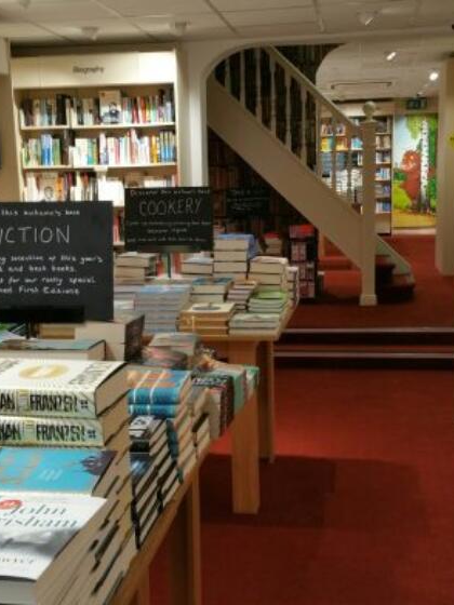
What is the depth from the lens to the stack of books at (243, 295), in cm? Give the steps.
Opposite edges: (251, 281), (237, 310)
True span across the line of sight ≈ 17.1 cm
Span in the image = √((251 − 237)² + (310 − 281)²) = 32 px
Focal length ≈ 790 px
Depth = focal length × true span ÷ span in the image = 790 × 17.1 ÷ 32 = 422.2 cm
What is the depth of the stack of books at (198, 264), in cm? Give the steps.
Opposite edges: (180, 264), (213, 264)
True span across the line of sight ≈ 18.8 cm
Span in the image = 213 − 180 = 33 px
Depth = focal length × true span ÷ span in the image = 790 × 18.8 ÷ 33 = 450.1 cm
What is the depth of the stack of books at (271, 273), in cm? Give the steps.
Opposite edges: (248, 273), (289, 273)
True span across the line of sight ≈ 23.2 cm
Span in the image = 289 − 248 = 41 px
Depth = focal length × true span ÷ span in the image = 790 × 23.2 ÷ 41 = 447.0 cm
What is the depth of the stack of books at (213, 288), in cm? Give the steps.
Opposite edges: (191, 286), (231, 286)
True span across the line of sight ≈ 20.5 cm
Span in the image = 231 − 191 = 40 px
Depth = focal length × true span ÷ span in the image = 790 × 20.5 ÷ 40 = 404.9 cm
